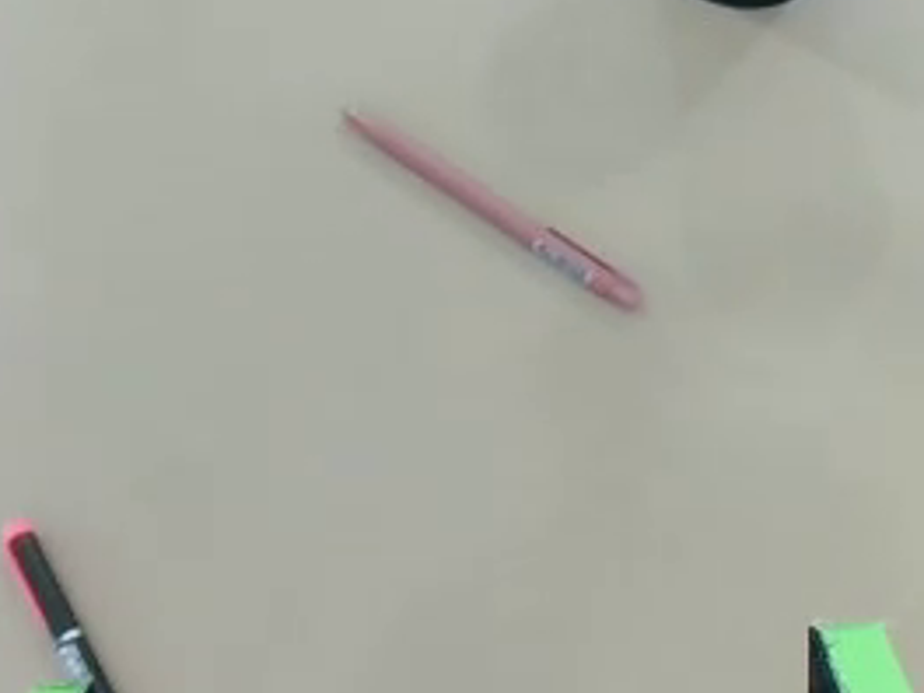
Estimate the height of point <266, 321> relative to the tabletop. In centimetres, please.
0.0
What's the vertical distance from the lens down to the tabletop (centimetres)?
46.0
